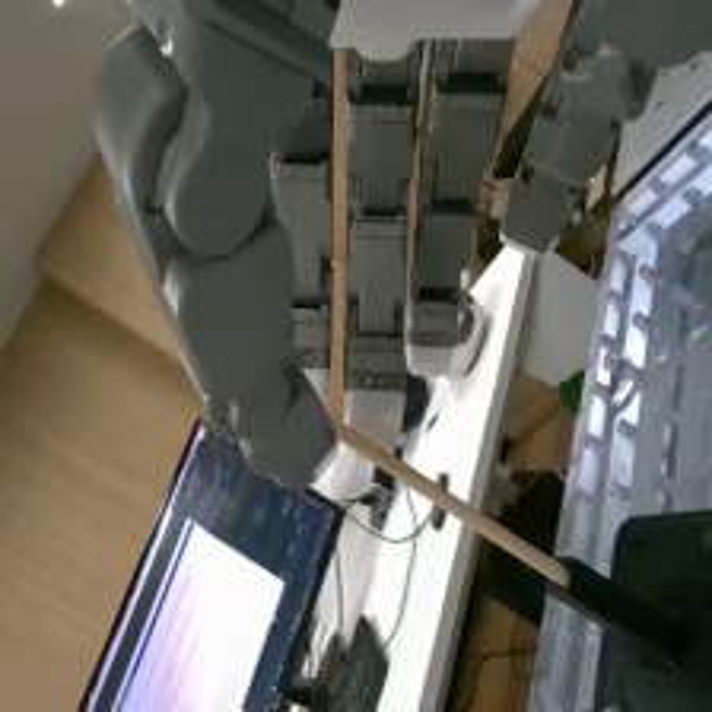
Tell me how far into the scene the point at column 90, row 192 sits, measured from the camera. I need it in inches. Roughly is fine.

Approximately 100 inches

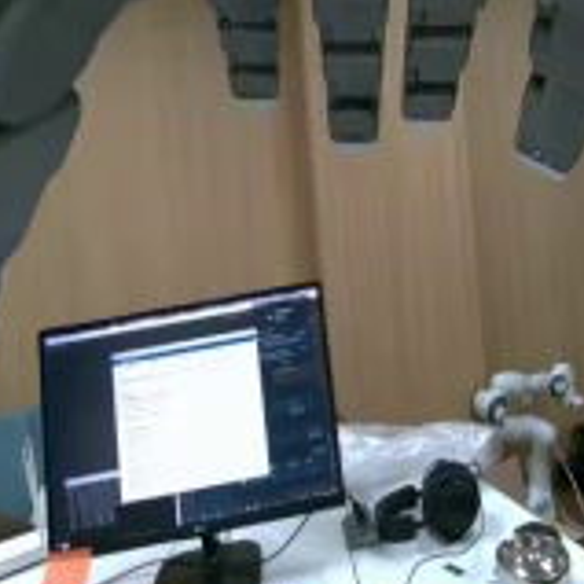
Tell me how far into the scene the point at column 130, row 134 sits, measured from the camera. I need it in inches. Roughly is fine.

Approximately 103 inches

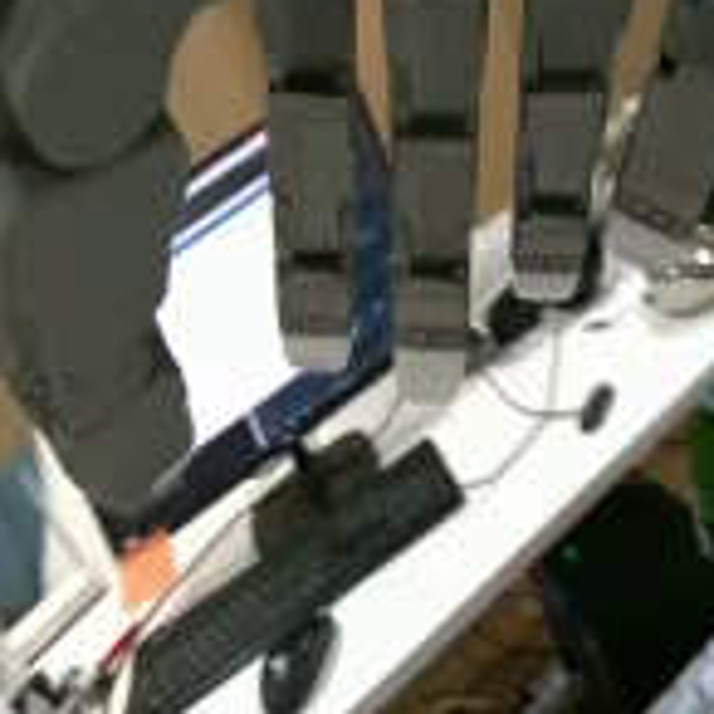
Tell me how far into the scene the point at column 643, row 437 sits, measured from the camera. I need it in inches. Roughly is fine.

Approximately 28 inches

